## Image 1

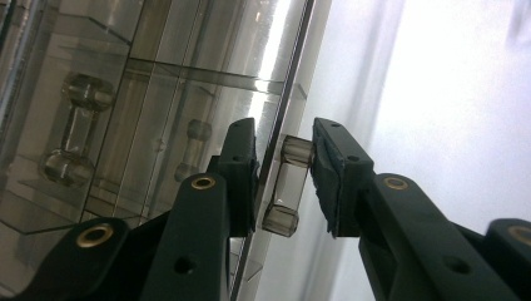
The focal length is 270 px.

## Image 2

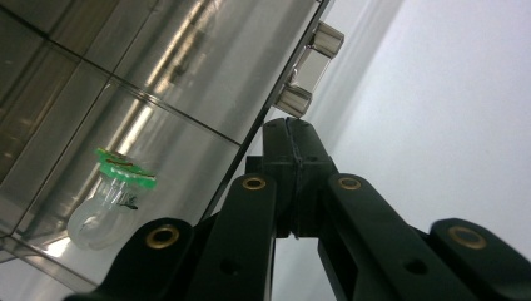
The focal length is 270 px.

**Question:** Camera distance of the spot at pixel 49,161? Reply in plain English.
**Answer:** Around 5.7 inches.

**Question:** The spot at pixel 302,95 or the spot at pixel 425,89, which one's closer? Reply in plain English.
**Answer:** The spot at pixel 302,95.

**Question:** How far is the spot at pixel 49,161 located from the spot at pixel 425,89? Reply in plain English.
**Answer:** Looks like 8.2 inches.

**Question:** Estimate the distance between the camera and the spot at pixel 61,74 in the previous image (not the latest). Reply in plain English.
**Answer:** The spot at pixel 61,74 in the previous image (not the latest) sits about 3.3 inches away.

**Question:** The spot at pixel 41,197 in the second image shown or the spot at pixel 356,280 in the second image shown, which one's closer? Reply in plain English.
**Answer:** It's the spot at pixel 356,280 in the second image shown.

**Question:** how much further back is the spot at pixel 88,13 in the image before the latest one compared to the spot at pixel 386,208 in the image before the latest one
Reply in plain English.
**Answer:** Looks like 0.8 inches.

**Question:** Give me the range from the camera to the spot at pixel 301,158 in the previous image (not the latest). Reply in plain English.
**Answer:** Maybe 3.8 inches.

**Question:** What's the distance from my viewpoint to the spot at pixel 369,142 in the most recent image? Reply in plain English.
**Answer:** 5.7 inches or so.

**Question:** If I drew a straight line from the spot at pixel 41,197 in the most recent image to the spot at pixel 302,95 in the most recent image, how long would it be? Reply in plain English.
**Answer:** ~5.7 inches

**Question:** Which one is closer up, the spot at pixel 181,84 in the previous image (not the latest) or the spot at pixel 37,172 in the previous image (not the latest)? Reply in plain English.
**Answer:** The spot at pixel 37,172 in the previous image (not the latest) is nearer.

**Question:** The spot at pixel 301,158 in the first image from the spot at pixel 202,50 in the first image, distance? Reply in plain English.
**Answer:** About 3.3 inches, straight-line.

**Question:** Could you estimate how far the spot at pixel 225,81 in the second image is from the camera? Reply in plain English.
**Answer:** 5.9 inches or so.

